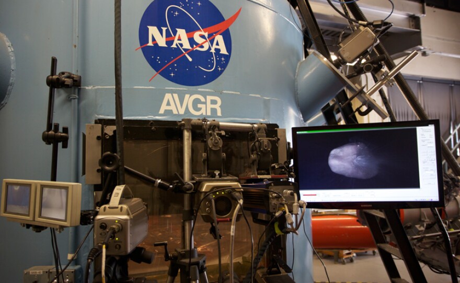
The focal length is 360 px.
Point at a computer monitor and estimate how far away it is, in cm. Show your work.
Pixel: (369, 165)
Endpoints: (294, 165), (440, 166)
Size in pixels = sqrt((440 - 294)**2 + (166 - 165)**2) = 146 px
Real size ~ 57.1 cm
Distance from the camera = focal length * real size / size in pixels = 360 * 57.1 / 146 = 140.8 cm
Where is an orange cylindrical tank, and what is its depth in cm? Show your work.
Pixel: (340, 232)
Endpoints: (311, 227), (372, 238)
Size in pixels = sqrt((372 - 311)**2 + (238 - 227)**2) = 62 px
Real size ~ 52.9 cm
Distance from the camera = focal length * real size / size in pixels = 360 * 52.9 / 62 = 307.2 cm
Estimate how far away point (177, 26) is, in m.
1.391
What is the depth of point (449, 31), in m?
3.994
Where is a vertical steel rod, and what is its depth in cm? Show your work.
Pixel: (186, 179)
Endpoints: (185, 126), (188, 249)
Size in pixels = sqrt((188 - 185)**2 + (249 - 126)**2) = 123 px
Real size ~ 42.0 cm
Distance from the camera = focal length * real size / size in pixels = 360 * 42.0 / 123 = 122.9 cm
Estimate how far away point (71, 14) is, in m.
1.350
